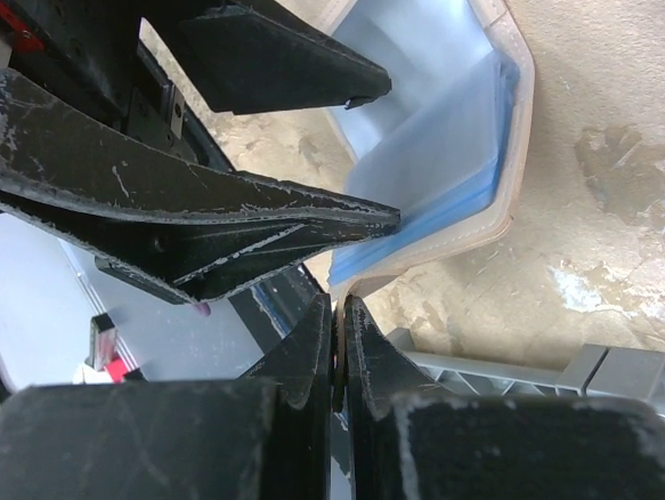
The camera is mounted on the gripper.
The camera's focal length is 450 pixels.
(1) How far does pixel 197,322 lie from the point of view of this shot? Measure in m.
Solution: Pixel 197,322 sits about 0.466 m away.
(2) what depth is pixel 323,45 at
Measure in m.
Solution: 0.159 m from the camera.
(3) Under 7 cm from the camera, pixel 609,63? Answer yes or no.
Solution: No
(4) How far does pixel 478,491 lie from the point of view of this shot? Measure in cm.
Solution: It's about 2.9 cm away.
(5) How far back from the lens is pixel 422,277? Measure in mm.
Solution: I'd say 236 mm.
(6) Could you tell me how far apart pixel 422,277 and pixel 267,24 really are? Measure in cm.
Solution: Somewhere around 14.3 cm.
